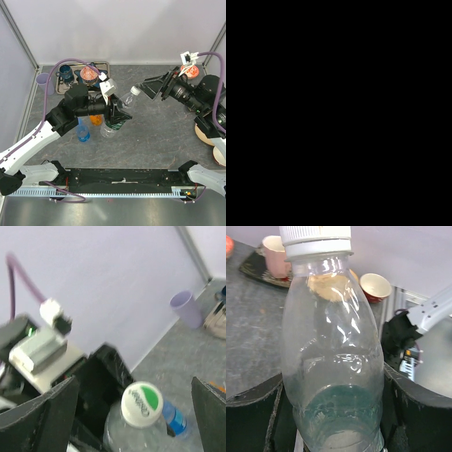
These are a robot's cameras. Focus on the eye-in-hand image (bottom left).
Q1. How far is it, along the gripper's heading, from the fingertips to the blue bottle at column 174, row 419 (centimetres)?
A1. 14.4 centimetres

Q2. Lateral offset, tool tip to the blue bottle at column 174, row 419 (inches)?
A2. right 3.6 inches

